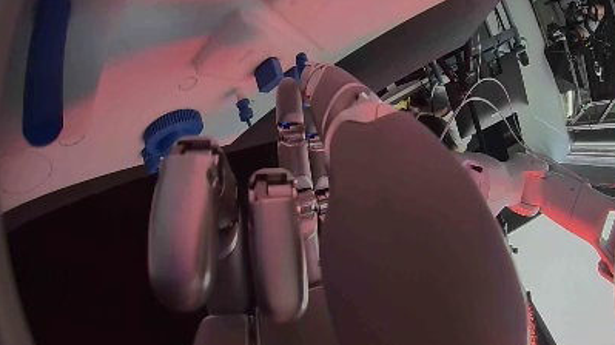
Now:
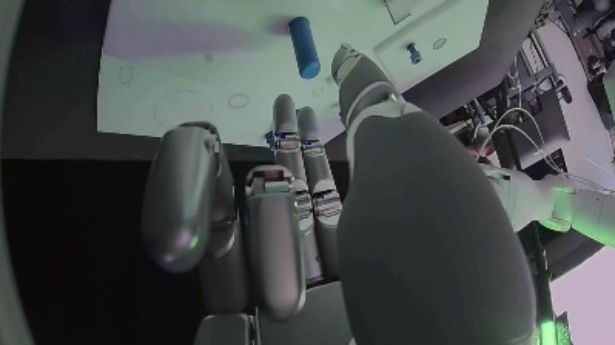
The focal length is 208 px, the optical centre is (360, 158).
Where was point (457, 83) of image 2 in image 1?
[415, 44]
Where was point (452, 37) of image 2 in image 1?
out of view
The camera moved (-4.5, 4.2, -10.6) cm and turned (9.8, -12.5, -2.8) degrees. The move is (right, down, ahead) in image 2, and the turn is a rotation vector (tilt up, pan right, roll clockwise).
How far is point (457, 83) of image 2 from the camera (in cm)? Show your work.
Same point in image 1: (415, 44)
Lens distortion: too large to triangulate
Estimated depth ≈ 47.1 cm
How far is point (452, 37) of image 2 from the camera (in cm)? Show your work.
Same point in image 1: out of view, so can't triangulate
Estimated depth ≈ 25.5 cm
